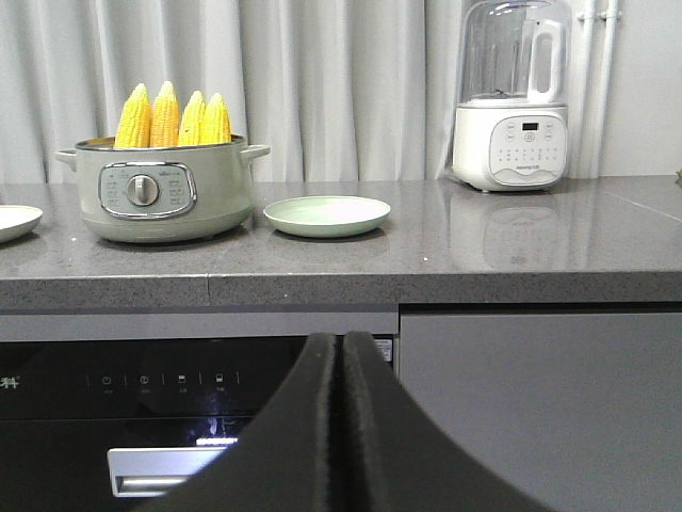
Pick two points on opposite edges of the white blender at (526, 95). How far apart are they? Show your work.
Real size ≈ 21.2 cm
Edges: (459, 94), (564, 96)
Size in pixels = √((564 - 459)² + (96 - 94)²) = 105 px
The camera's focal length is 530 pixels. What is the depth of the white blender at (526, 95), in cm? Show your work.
Depth = focal length × real size / size in pixels = 530 × 21.2 / 105 = 107.0 cm
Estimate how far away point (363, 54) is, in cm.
116.1
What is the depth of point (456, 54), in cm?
113.9
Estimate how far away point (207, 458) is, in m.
0.70
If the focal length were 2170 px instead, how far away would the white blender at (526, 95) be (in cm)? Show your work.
Depth = focal length × real size / size in pixels = 2170 × 21.2 / 105 = 438.1 cm
